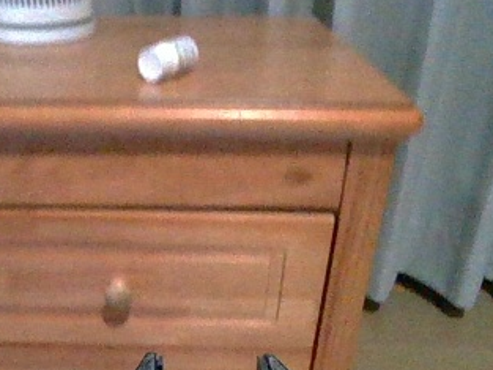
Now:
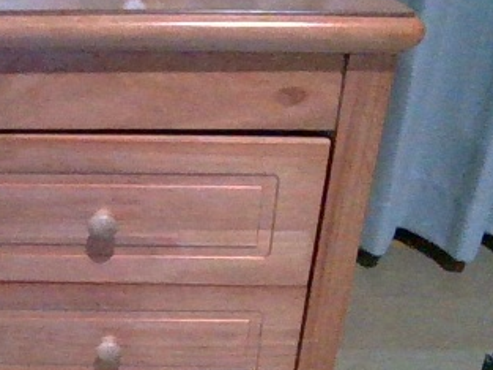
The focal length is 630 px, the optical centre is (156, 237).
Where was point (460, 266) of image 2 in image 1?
[460, 313]
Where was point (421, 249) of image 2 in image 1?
[422, 294]
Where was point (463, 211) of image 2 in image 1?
[463, 259]
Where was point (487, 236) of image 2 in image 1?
[486, 282]
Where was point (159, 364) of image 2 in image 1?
out of view
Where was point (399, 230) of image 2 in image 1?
[400, 276]
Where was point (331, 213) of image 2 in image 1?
[336, 282]
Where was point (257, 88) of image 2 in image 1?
[266, 170]
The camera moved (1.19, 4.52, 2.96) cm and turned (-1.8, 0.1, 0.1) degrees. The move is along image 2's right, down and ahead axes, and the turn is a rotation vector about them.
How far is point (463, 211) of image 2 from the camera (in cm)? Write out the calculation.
Match in image 1: (463, 259)
Lens distortion: small
Corrected for the turn = (463, 259) rotated by (1.8, -0.1, -0.1) degrees = (461, 239)
Parallax in y = 239 - 211 = 28 px
Pixels from centre = 239 - 237 = 2 px
Depth = (focal length * move down - pixels from centre * move ahead) / parallax = (630 * 4.52 - 2 * 2.96) / 28 = (2847.6 - 5.92) / 28 = 2841.68 / 28 = 101.5 cm
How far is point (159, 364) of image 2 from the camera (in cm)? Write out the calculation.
Match in image 1: out of view, so can't triangulate
Estimated depth ~ 65.6 cm
